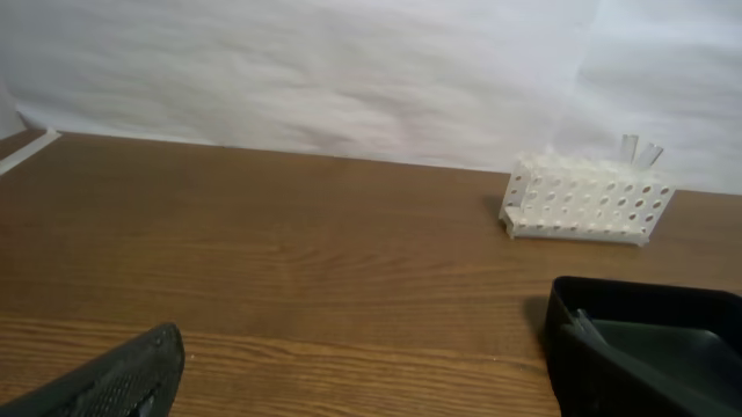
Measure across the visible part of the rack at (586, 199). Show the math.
True span ≈ 19.0 cm
Edge pixels: (507, 183), (673, 192)
Span in pixels = √((673 − 507)² + (192 − 183)²) = 166 px
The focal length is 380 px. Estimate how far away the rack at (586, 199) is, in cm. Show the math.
Depth = focal length × true span / span in pixels = 380 × 19.0 / 166 = 43.5 cm
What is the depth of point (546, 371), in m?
0.302
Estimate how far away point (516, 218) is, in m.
0.463
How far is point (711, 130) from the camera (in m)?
0.589
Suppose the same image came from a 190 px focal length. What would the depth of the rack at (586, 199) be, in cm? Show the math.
Depth = focal length × true span / span in pixels = 190 × 19.0 / 166 = 21.7 cm
